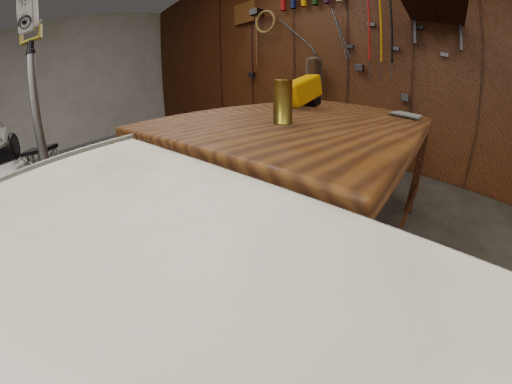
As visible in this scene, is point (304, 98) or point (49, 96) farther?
point (49, 96)

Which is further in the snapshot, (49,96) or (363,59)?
(49,96)

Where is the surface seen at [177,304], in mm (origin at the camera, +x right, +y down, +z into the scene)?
(-58, 83, 157)

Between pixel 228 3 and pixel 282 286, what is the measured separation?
490.5 cm

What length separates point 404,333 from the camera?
12.2 cm

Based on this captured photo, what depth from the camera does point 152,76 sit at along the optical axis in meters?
5.632

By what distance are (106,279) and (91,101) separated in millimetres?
6362

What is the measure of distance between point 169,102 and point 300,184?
258.62 inches

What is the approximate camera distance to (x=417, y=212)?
1695 millimetres

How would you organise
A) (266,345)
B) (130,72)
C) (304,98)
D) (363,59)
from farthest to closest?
(130,72), (363,59), (304,98), (266,345)

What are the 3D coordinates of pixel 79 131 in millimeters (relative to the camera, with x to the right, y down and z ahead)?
(-4313, -1478, 4649)

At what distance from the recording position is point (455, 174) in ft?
7.003

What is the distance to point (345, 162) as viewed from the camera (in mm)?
382

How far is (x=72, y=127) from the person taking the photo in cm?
448.0

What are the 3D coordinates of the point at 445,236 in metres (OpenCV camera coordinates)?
(1.393, 0.327, 1.364)

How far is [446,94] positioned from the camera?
1.930 m

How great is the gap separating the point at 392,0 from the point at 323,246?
3245 millimetres

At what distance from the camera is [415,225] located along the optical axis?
5.015ft

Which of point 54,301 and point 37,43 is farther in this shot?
point 37,43

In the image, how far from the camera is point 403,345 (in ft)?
0.374

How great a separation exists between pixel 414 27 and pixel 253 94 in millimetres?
2752

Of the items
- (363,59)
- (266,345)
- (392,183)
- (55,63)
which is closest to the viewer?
(266,345)

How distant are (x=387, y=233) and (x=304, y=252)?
10.0 centimetres
